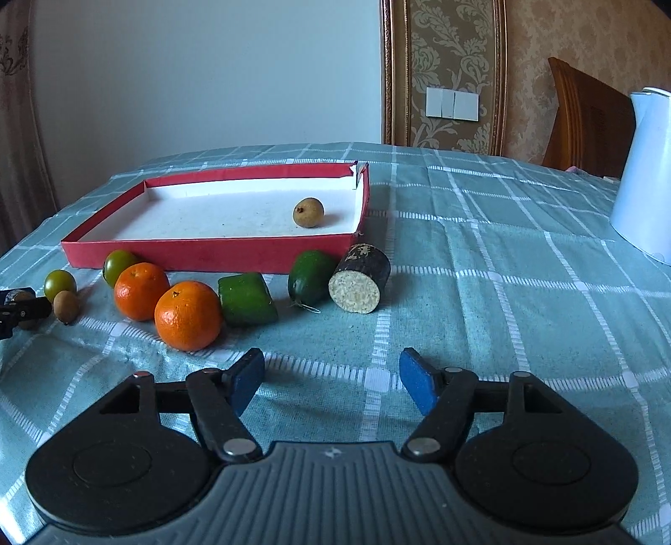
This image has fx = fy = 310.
[request] how wide would u say the small brown fuzzy kiwi @ (308, 212) is
[reply] Approx. 29 mm
[request] Depth estimate for the red box, please.
[reply] Approx. 338 mm
